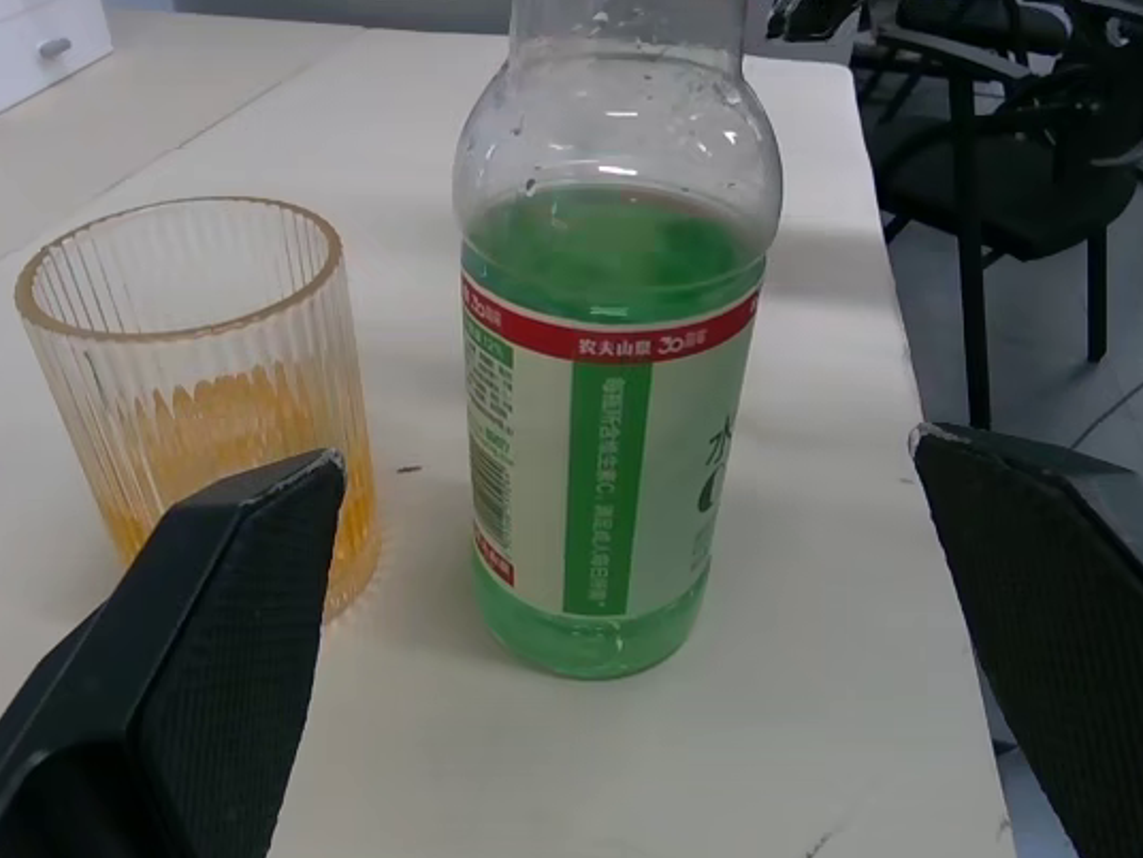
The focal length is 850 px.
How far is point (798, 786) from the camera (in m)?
0.19
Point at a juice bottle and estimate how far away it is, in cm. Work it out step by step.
Location: (591, 400)
Edges: (463, 277), (760, 277)
Size in pixels = 760 - 463 = 297 px
Physical size ≈ 5.5 cm
Distance = focal length * physical size / size in pixels = 850 * 5.5 / 297 = 15.7 cm
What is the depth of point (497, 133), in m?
0.15
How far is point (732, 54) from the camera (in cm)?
14.7
